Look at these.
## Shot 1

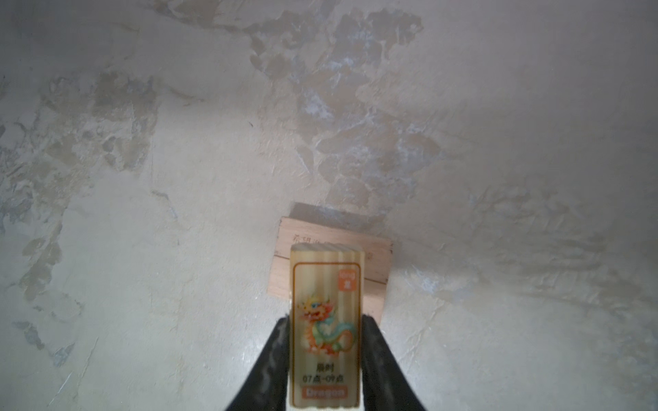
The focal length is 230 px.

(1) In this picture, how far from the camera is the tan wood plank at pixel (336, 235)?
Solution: 0.148 meters
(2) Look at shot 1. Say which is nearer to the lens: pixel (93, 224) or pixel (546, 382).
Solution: pixel (546, 382)
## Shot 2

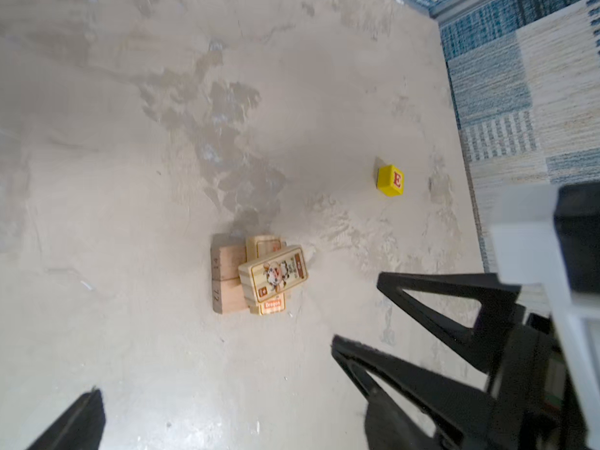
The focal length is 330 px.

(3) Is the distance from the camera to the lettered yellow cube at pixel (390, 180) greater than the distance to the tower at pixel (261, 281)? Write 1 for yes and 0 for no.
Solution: 1
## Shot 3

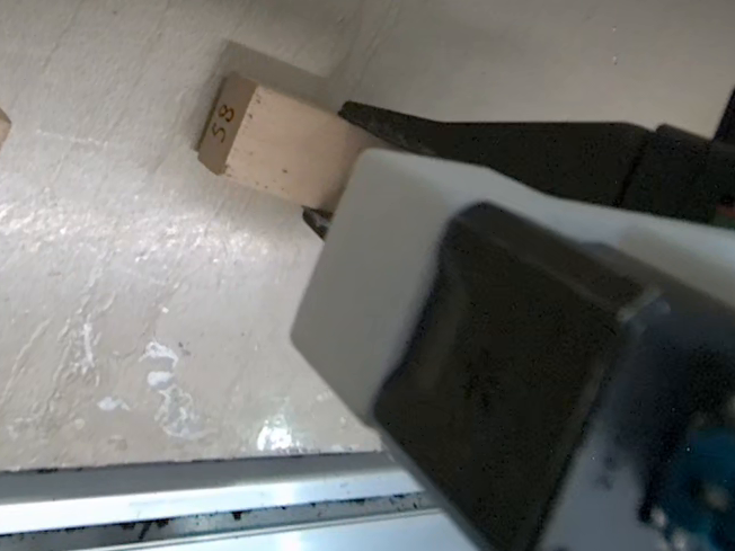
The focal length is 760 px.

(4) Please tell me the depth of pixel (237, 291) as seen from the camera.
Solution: 0.228 meters
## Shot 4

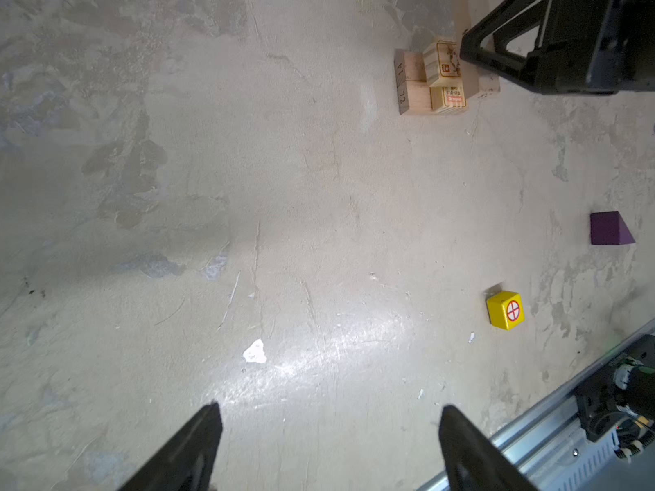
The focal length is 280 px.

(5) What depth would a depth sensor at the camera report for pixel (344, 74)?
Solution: 0.242 meters
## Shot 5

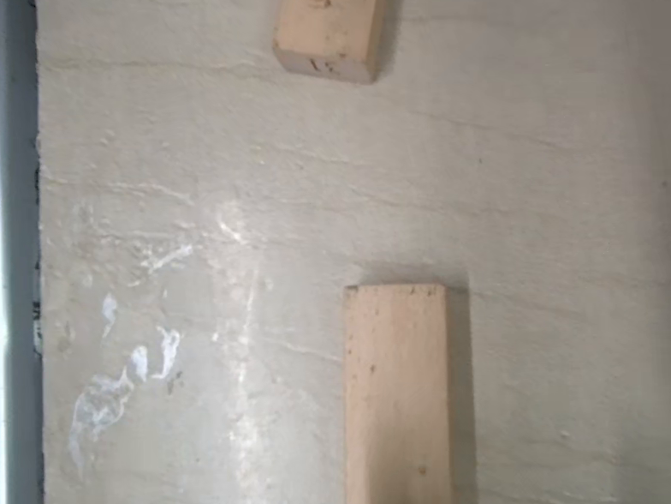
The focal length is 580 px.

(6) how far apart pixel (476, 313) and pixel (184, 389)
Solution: 0.077 meters
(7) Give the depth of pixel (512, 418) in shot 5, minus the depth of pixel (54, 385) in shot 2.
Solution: -0.048 meters
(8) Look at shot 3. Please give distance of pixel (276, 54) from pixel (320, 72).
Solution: 0.016 meters
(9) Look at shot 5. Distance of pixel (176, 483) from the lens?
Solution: 0.156 meters
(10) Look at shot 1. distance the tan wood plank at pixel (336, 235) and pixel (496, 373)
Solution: 0.123 meters
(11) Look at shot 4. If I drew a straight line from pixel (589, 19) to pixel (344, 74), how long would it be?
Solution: 0.166 meters
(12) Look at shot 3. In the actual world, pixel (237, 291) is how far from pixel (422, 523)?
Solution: 0.138 meters
